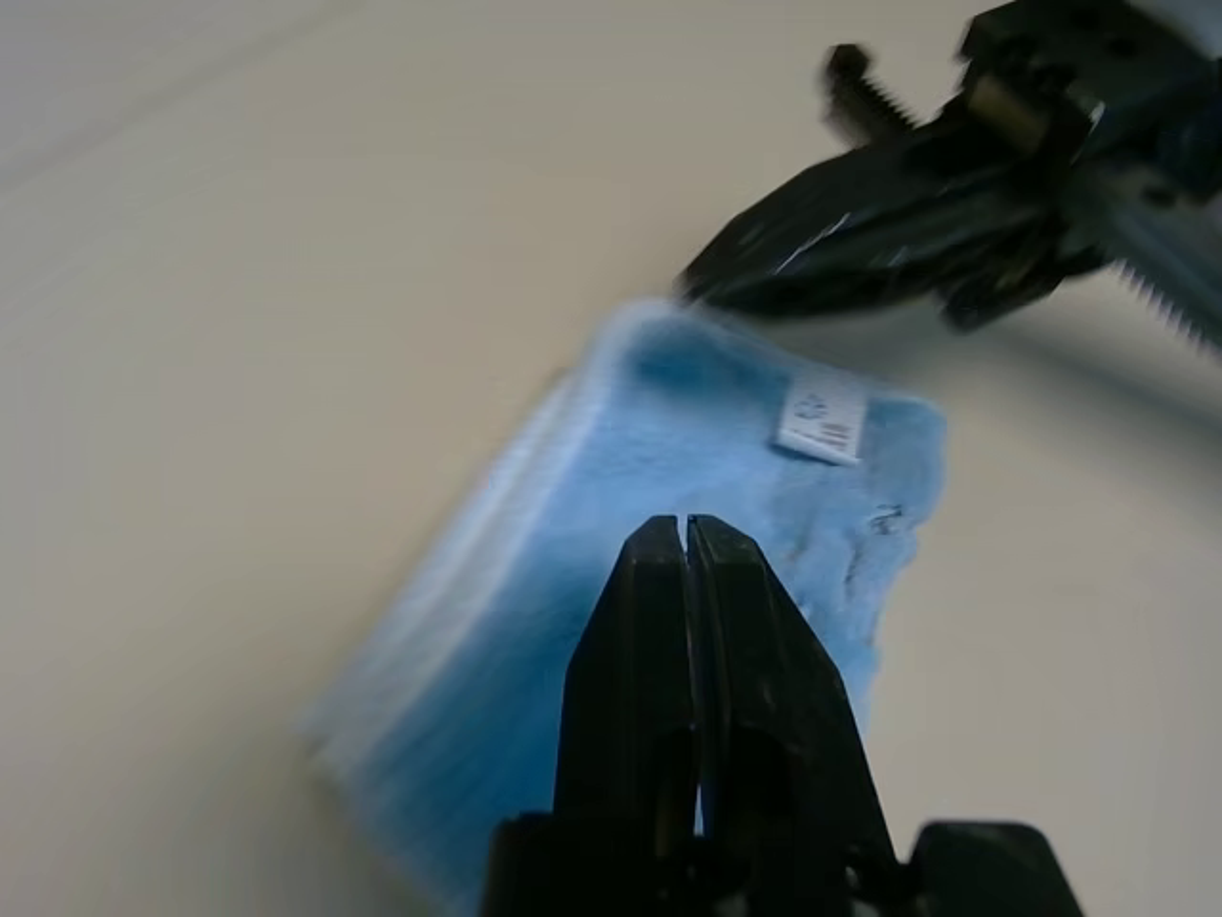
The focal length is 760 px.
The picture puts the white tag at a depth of 232 mm.
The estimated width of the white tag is 25 mm.
